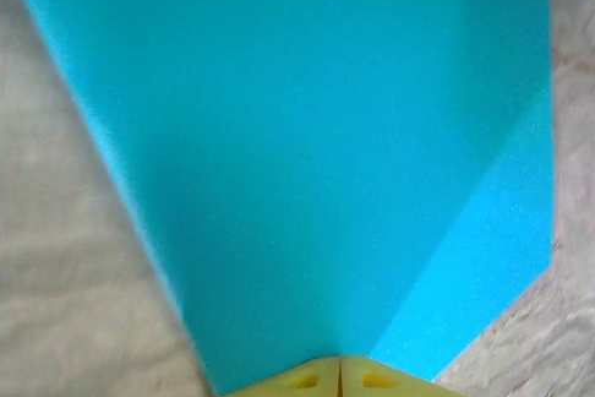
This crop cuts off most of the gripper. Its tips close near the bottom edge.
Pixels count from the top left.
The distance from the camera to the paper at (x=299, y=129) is 7.2 cm.
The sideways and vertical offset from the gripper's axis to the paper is 0.6 cm left and 5.0 cm up.
